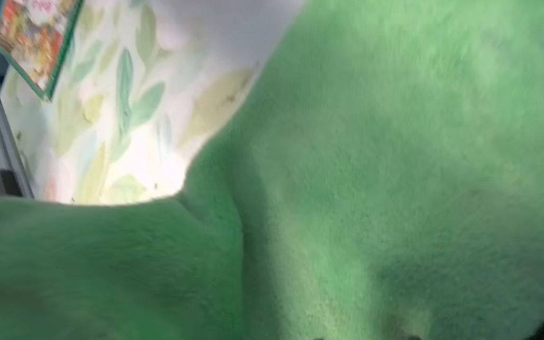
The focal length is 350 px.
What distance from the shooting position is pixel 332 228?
135 mm

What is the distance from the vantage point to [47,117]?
38.1cm

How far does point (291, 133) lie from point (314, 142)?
14 mm

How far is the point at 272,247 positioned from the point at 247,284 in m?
0.017

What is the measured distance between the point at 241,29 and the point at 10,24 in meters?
0.399

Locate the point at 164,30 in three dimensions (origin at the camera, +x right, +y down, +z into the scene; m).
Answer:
(-0.066, -0.086, 0.251)

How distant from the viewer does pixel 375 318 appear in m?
0.120

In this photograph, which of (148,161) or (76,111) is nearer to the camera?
(148,161)

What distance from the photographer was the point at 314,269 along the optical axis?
0.455 ft

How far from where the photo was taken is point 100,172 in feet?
0.950

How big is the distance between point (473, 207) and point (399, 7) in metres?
0.073

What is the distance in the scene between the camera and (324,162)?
14.1 centimetres

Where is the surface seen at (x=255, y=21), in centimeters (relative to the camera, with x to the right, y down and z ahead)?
(-0.7, -7.1, 18.5)

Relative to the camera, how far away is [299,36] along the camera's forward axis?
159mm

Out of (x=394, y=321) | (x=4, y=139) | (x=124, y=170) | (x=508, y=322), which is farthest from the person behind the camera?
(x=4, y=139)

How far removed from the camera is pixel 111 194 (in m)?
0.272

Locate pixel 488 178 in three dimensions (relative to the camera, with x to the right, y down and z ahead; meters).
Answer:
(0.065, 0.003, 0.095)

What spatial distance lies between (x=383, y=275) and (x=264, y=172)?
6.7 centimetres

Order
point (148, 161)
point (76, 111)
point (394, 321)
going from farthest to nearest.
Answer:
point (76, 111) > point (148, 161) > point (394, 321)

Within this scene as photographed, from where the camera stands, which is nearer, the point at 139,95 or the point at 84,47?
the point at 139,95

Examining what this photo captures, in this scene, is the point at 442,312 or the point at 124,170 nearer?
the point at 442,312

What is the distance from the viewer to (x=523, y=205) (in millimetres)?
88

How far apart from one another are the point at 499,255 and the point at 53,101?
392 millimetres
